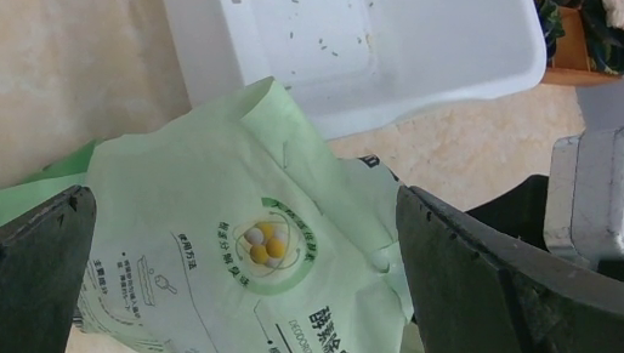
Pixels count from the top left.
**Question:** Compare the depth of the surface at (x=228, y=15) and the surface at (x=372, y=254); which is closer to the camera?
A: the surface at (x=372, y=254)
B: the surface at (x=228, y=15)
**Answer:** A

**Question:** Estimate depth: the surface at (x=549, y=343).
A: 0.287m
B: 0.154m
C: 0.082m
D: 0.044m
**Answer:** C

**Question:** Note to self: check how much farther the surface at (x=266, y=68) is from the camera than the surface at (x=250, y=115).
A: 0.106m
B: 0.254m
C: 0.164m
**Answer:** A

**Question:** how far away is the surface at (x=608, y=248) from the camera in this shot
A: 0.163m
B: 0.290m
C: 0.514m
**Answer:** A

**Question:** what is distance of the surface at (x=383, y=254) to the camera
A: 0.040m
B: 0.241m
C: 0.072m
D: 0.132m
**Answer:** B

**Question:** Any idea how far the surface at (x=383, y=254) is from the surface at (x=549, y=343)?
A: 0.277m
B: 0.092m
C: 0.159m
D: 0.053m
**Answer:** C

**Question:** Distance, the surface at (x=372, y=254) to the surface at (x=608, y=248)?
A: 0.097m
B: 0.350m
C: 0.184m
D: 0.664m
**Answer:** A

**Question:** I need the actual distance from the surface at (x=228, y=15) to the surface at (x=266, y=68), not the on-screen one.
A: 0.063m
B: 0.022m
C: 0.037m
D: 0.013m
**Answer:** C

